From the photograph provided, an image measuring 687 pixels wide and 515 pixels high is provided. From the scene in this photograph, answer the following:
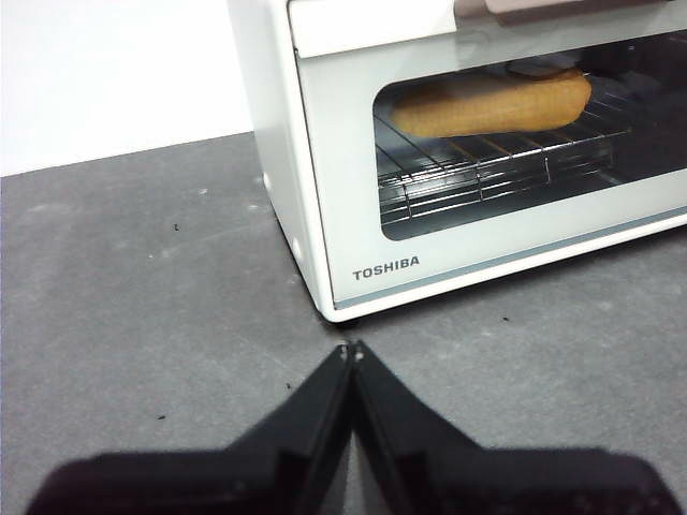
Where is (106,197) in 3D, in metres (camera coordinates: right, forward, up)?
(-0.272, 0.544, 0.067)

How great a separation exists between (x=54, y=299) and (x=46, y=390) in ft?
0.348

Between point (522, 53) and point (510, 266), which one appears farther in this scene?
point (510, 266)

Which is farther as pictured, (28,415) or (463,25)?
(28,415)

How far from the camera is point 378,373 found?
108 mm

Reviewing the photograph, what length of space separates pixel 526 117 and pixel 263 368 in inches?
8.94

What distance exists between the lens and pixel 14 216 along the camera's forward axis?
525 millimetres

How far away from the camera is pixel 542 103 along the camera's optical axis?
12.08 inches

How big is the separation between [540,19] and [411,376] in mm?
191

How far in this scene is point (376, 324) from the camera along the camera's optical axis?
320 millimetres

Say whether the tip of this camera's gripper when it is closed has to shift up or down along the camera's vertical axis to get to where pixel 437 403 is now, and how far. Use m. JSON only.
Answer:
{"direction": "down", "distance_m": 0.048}

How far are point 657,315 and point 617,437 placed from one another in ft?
0.339

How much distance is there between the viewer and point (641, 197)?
1.039 feet

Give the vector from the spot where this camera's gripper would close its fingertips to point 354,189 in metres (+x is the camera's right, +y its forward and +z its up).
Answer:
(0.001, 0.127, 0.065)

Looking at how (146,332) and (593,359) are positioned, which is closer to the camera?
(593,359)

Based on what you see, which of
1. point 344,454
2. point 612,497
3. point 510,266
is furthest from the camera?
point 510,266

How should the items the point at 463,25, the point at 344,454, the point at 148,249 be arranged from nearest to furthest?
the point at 344,454 < the point at 463,25 < the point at 148,249

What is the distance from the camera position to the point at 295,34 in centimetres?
20.3

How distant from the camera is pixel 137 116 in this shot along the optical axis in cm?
64.5

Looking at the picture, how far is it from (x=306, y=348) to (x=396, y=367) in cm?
5.9

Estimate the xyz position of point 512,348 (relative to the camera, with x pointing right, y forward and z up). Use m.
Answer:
(0.096, 0.290, -0.054)

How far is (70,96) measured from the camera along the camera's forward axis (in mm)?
610

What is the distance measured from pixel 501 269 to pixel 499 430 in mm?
103

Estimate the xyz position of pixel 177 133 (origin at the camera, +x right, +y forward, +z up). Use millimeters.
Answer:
(-239, 673, 172)

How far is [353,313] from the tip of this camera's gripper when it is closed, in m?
0.166

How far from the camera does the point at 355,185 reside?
24.9 centimetres

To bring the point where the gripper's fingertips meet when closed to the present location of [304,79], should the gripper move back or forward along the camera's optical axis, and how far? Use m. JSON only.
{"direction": "forward", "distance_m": 0.091}
